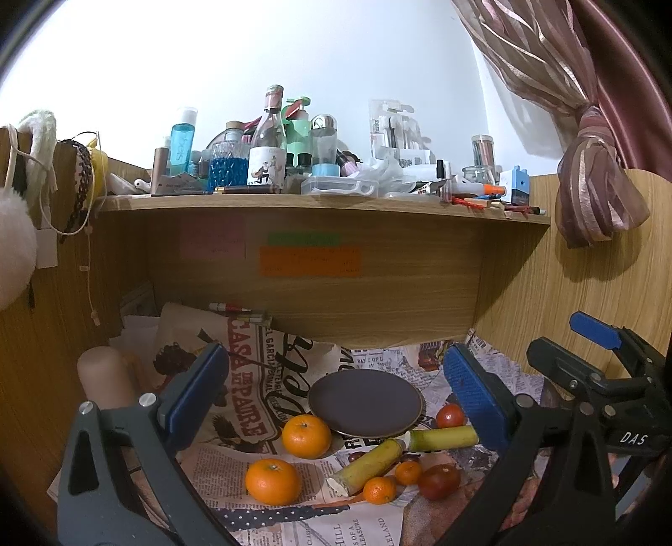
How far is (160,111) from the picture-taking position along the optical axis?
40.9cm

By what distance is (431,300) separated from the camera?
58.0 cm

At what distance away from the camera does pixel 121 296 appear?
0.345 metres

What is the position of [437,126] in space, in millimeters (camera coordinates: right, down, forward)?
(247, -352, 523)

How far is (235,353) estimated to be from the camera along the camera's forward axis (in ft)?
1.309

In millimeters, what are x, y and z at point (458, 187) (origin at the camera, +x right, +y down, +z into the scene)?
(200, -136, 371)

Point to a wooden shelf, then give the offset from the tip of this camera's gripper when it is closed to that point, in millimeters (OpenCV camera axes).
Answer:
(319, 204), offset (-19, -111, 160)

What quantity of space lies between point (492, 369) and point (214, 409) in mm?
589

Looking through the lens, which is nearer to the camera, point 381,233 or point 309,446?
point 309,446

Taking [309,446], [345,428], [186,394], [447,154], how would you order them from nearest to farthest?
[186,394] < [309,446] < [345,428] < [447,154]

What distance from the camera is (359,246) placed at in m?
0.531

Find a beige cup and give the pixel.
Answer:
(102, 378)

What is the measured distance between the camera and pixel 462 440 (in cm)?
27.4

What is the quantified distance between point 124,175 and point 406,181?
0.488 meters

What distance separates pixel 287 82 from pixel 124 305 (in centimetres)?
56.6

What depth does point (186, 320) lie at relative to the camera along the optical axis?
37.2 cm

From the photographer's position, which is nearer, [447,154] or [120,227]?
[120,227]

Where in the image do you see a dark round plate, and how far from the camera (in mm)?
(365, 402), 409 mm

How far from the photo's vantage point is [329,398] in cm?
41.2

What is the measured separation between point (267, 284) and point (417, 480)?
43.8 cm
